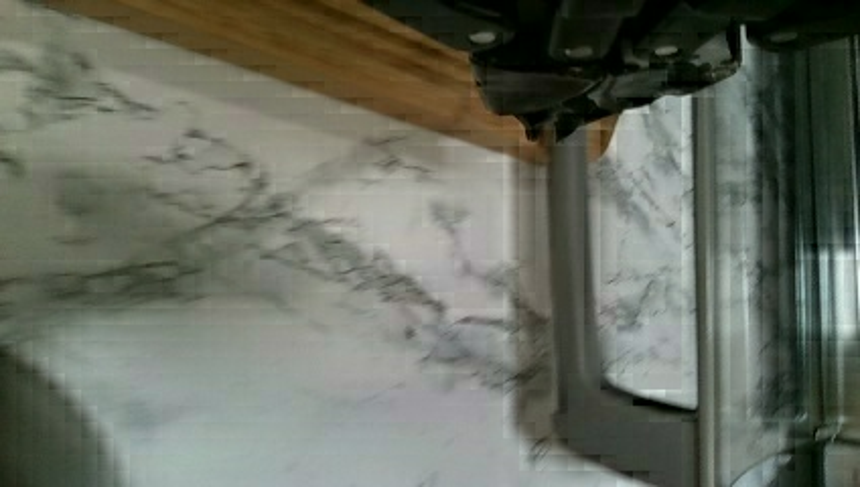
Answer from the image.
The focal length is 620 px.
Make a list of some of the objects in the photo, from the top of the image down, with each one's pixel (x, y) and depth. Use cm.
- wooden board: [343, 49], 22.3 cm
- gray round object: [45, 441], 18.1 cm

